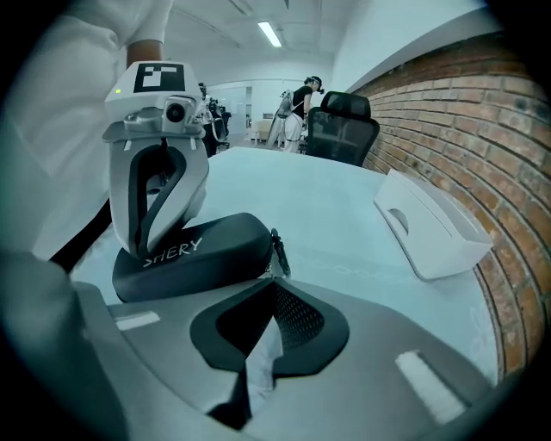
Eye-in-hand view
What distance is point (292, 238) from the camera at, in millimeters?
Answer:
About 173 mm.
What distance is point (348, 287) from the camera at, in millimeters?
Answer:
About 123 mm.
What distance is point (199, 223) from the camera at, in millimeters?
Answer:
About 180 mm.
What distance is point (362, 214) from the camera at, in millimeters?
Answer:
About 226 mm.
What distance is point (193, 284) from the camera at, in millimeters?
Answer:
About 91 mm.
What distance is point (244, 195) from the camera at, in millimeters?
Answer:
About 246 mm.
